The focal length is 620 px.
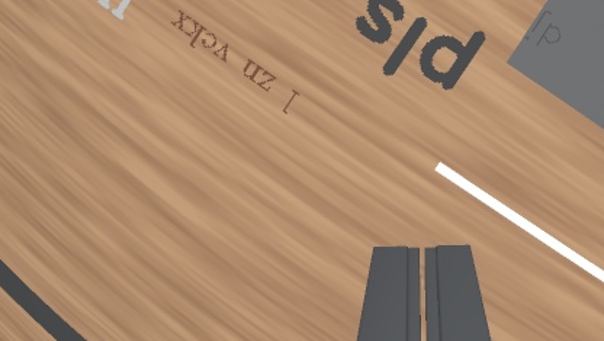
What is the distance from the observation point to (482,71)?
0.486ft

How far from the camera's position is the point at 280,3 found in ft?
0.523

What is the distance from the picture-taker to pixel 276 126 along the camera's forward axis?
0.160 metres

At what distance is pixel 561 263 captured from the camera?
0.475ft

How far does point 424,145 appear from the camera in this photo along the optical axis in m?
0.152

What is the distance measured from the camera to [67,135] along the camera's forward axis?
0.174 m

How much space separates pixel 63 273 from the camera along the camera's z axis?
0.176m
